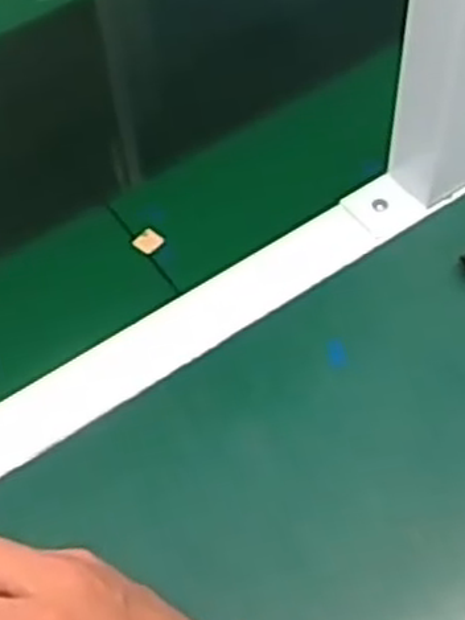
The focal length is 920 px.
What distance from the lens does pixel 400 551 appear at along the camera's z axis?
478 mm

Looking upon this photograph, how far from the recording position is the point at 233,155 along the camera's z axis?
0.599m

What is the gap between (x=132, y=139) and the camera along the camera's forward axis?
101.0 cm

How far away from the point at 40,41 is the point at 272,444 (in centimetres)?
90.2

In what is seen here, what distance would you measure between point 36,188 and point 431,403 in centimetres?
93.8

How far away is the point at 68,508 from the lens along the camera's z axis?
49.2 cm

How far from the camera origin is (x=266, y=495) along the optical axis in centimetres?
49.2

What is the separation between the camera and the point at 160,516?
491mm

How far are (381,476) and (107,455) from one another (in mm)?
146

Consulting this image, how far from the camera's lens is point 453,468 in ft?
1.639

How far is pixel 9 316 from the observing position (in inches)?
22.16

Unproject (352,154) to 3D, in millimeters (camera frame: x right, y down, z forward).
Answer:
(77, -101, 592)

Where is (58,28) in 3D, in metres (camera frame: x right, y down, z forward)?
(-0.241, -0.391, 1.237)

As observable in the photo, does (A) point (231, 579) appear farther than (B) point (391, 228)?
No

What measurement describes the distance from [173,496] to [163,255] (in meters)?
0.161

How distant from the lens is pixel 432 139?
21.27 inches

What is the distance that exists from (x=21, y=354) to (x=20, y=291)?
0.042 metres

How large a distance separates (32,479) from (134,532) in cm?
6.2

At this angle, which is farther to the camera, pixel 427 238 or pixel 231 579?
pixel 427 238

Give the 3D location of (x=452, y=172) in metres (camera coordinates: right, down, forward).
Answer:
(0.135, -0.085, 0.570)
